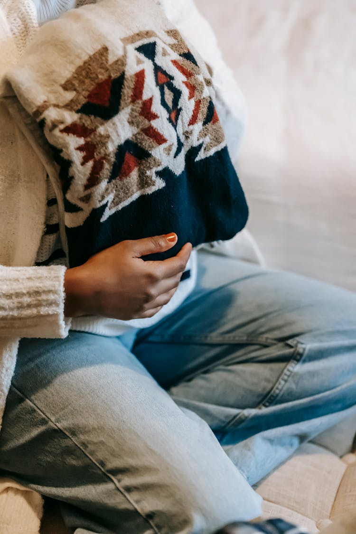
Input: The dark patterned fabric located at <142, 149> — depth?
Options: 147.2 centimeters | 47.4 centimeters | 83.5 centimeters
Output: 83.5 centimeters
